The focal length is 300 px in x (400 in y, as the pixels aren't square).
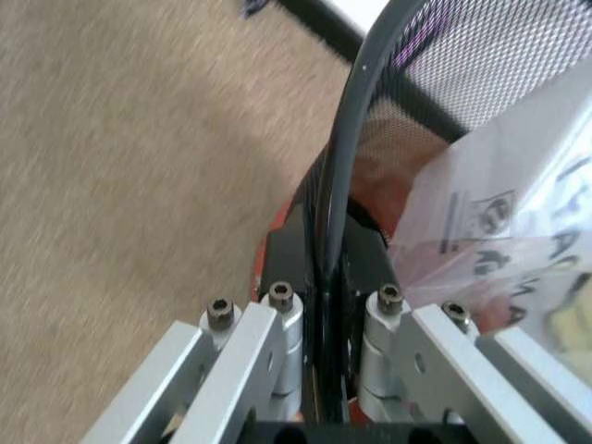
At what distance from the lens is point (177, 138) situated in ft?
1.24

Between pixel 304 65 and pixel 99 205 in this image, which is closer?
pixel 99 205

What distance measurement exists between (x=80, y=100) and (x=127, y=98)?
48mm

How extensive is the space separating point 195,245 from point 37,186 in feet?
0.56

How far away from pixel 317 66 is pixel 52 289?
0.40m

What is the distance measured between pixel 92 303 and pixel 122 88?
19.2cm

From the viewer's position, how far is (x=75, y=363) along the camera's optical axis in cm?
31.6

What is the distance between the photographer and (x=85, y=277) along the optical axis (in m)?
0.33

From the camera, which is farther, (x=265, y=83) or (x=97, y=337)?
(x=265, y=83)

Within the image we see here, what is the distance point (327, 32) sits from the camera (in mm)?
455

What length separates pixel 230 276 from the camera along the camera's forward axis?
15.11 inches

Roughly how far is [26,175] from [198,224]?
0.18 metres

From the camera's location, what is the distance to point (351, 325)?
0.09 metres

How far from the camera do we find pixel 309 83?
0.46 meters

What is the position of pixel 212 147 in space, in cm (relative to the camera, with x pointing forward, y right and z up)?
(39.2, -10.6, 7.4)

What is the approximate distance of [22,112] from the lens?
0.32 metres

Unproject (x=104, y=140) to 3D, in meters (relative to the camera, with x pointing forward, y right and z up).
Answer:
(0.347, -0.219, 0.073)

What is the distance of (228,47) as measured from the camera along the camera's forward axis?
416mm

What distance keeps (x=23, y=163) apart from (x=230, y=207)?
221 mm

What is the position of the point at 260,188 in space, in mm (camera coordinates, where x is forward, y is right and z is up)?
(412, -45, 36)

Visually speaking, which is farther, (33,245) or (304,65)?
(304,65)
